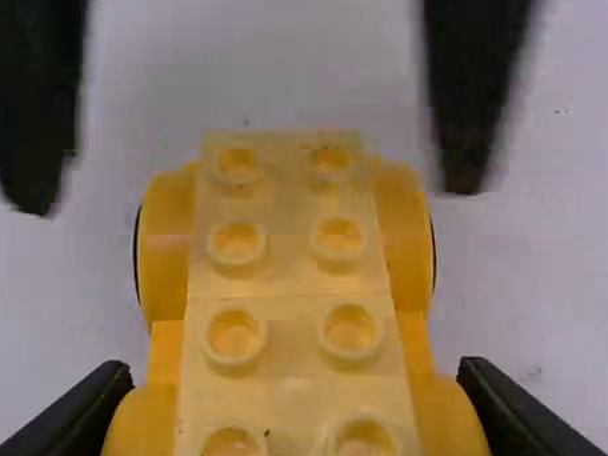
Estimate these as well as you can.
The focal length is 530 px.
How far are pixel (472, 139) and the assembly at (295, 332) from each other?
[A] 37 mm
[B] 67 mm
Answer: [A] 37 mm
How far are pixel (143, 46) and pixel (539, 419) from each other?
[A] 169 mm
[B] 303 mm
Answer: [A] 169 mm
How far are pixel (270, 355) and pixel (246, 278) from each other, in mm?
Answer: 12 mm.
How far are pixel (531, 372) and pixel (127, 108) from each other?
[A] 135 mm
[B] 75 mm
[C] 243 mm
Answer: [A] 135 mm
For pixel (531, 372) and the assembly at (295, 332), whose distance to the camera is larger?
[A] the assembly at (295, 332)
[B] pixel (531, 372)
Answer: [B] pixel (531, 372)
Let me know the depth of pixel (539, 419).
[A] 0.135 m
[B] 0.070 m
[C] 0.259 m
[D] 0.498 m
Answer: [B] 0.070 m
